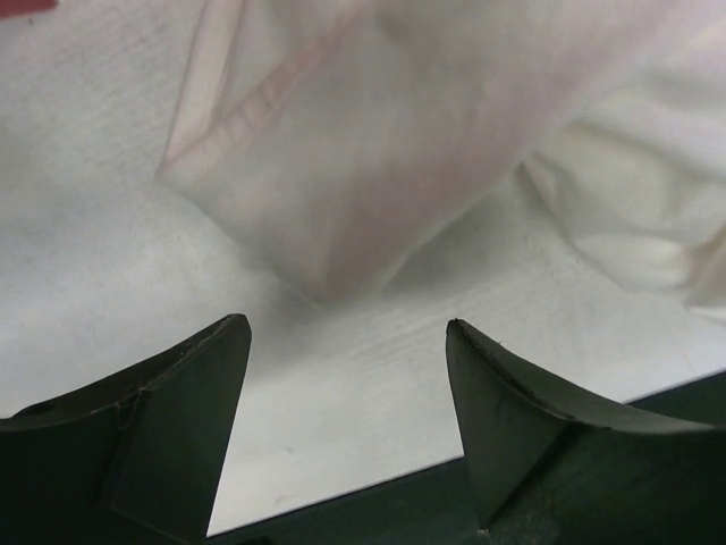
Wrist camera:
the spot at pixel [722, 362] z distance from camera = 8 in
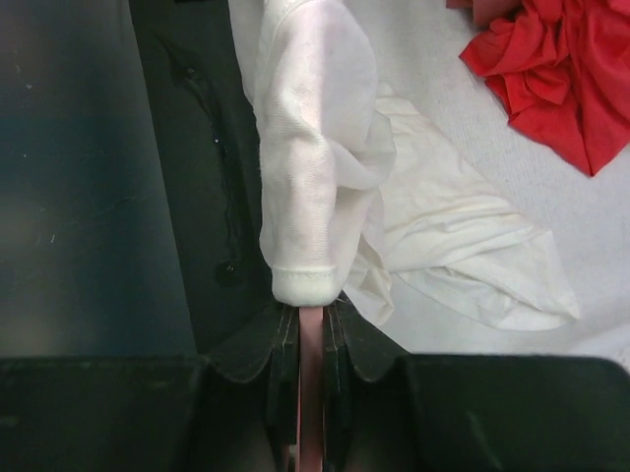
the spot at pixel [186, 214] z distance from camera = 18 in
